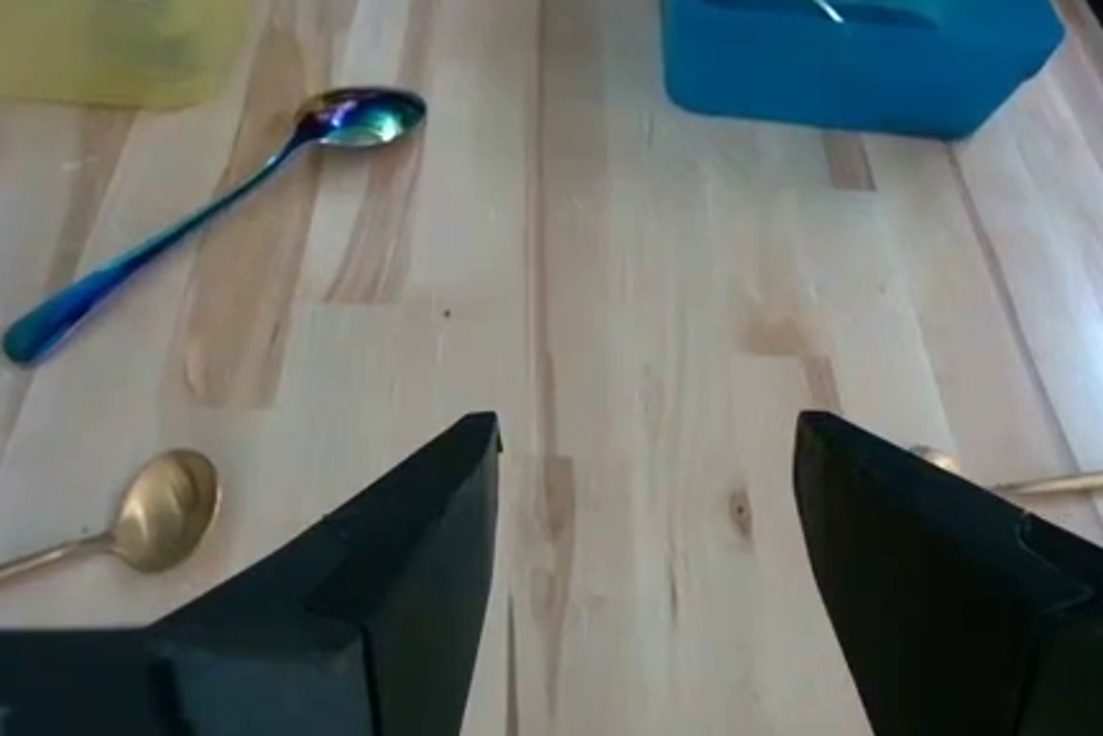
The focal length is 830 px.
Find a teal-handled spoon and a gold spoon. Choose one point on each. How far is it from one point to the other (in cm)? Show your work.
Teal-handled spoon: pixel (363, 116), depth ≈ 37.3 cm
Gold spoon: pixel (169, 502), depth ≈ 27.2 cm
Difference in the image plane ≈ 15.5 cm
Depth difference = 37.3 − 27.2 = 10.1 cm
Distance = √(difference in the image plane² + depth difference²) = √(15.5² + 10.1²) = 18.5 cm
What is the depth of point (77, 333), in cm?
31.1
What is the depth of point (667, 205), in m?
0.383
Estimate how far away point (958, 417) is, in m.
0.336
